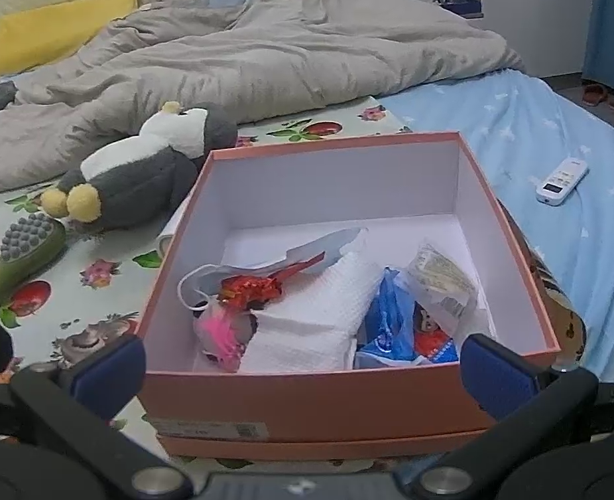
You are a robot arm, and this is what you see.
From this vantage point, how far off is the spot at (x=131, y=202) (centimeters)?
Depth: 61 centimeters.
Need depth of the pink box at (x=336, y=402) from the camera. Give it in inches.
Depth: 13 inches.
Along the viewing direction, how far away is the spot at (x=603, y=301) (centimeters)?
46 centimeters from the camera.
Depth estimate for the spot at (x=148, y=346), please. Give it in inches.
The spot at (x=148, y=346) sits about 14 inches away.
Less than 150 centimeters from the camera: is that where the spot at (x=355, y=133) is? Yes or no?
yes
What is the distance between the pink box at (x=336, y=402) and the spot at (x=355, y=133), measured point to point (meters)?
Close to 0.60 meters.
